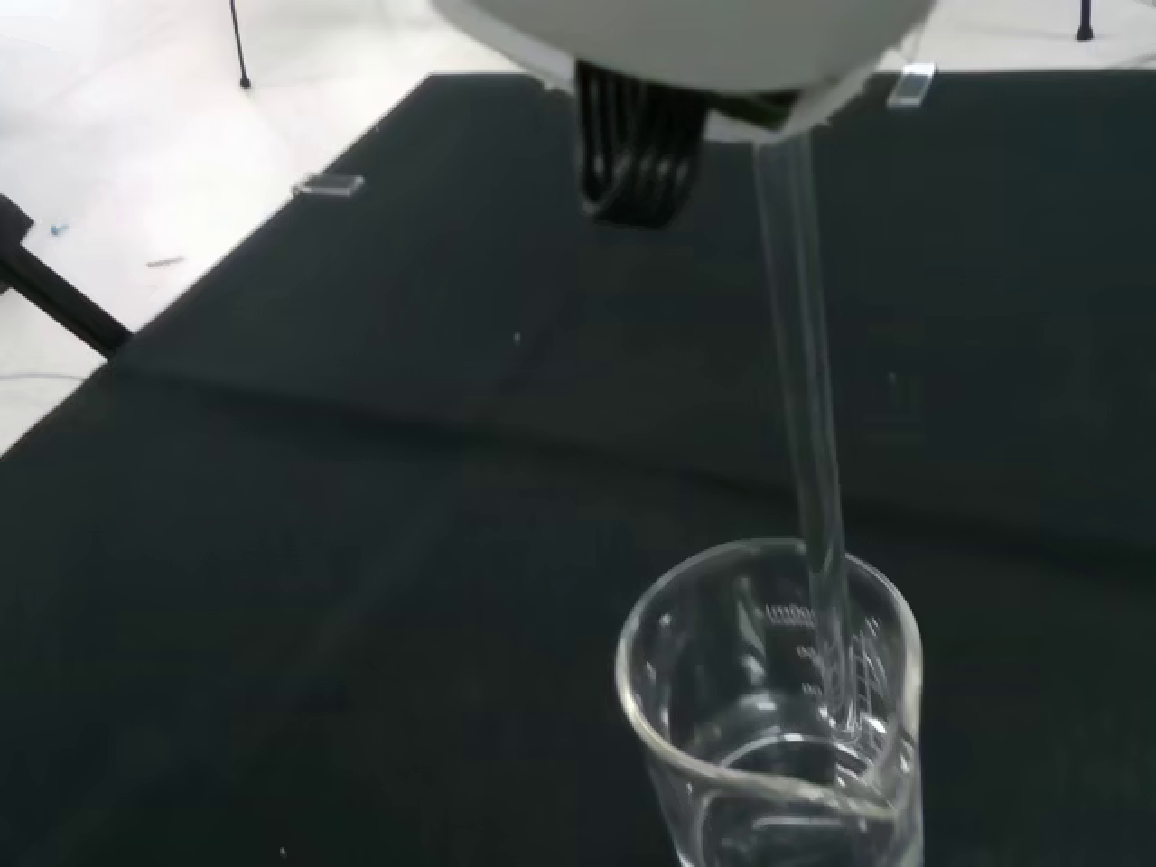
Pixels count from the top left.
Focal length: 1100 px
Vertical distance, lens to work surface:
30 cm
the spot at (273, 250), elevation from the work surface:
0 cm
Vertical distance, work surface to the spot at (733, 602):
8 cm
